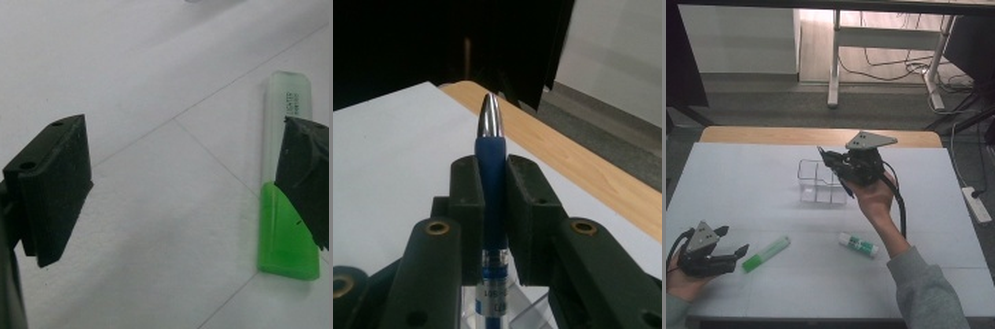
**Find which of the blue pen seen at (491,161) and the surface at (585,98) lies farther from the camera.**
surface at (585,98)

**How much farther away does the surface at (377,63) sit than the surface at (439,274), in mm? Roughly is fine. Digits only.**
951

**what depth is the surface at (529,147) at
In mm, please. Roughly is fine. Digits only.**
468

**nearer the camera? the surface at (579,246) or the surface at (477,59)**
surface at (579,246)

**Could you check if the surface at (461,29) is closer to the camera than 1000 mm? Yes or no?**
No.

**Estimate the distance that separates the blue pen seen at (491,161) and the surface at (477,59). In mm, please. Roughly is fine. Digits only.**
1356

